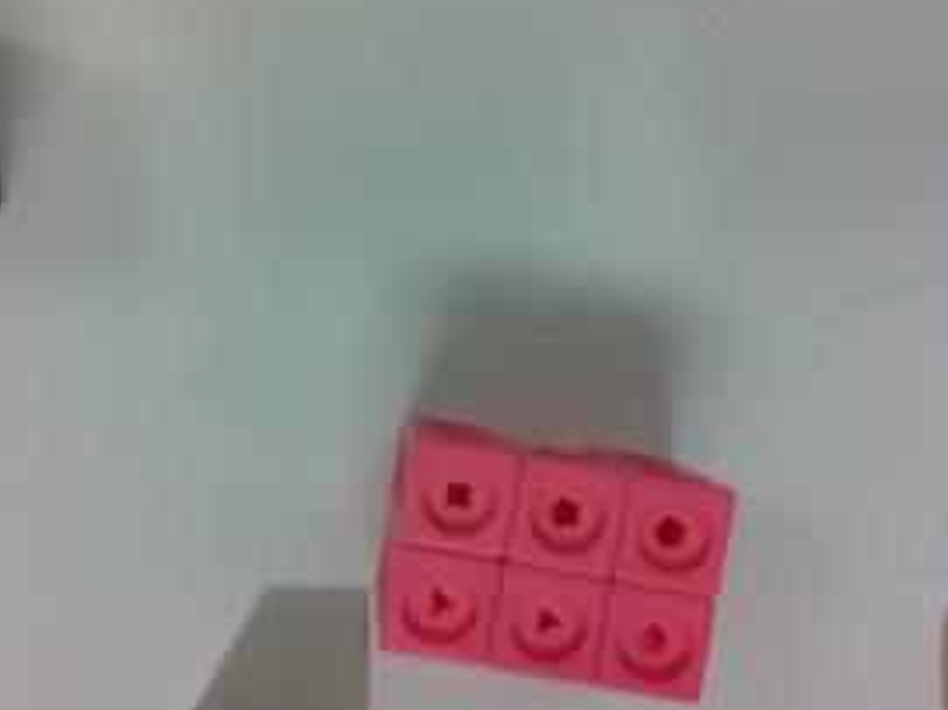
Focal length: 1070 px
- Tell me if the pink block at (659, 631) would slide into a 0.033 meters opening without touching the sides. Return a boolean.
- true
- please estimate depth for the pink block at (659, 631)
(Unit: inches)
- Looking through the camera, the pink block at (659, 631) is about 7.7 inches away.
